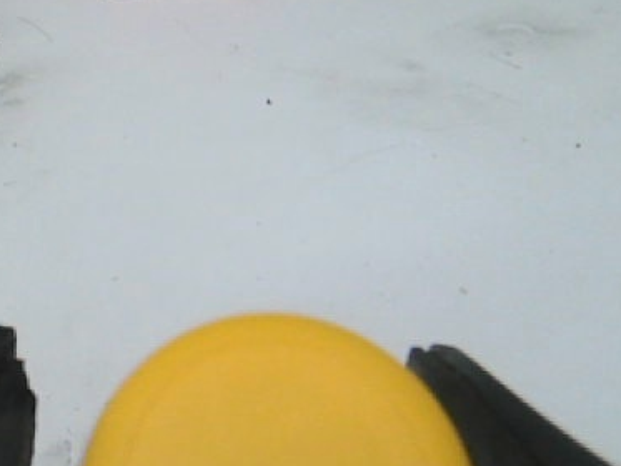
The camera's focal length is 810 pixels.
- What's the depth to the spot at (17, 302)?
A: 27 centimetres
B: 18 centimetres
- B
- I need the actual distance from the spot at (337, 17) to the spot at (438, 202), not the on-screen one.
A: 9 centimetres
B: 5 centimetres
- A
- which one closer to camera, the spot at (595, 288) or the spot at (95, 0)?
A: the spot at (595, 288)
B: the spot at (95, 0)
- A
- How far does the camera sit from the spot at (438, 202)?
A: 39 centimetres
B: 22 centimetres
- B
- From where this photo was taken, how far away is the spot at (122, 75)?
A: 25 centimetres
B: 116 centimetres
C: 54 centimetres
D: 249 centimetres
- A
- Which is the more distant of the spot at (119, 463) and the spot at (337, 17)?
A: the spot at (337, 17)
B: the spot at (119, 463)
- A
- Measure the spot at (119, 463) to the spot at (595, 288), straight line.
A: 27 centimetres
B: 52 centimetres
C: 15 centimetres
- C
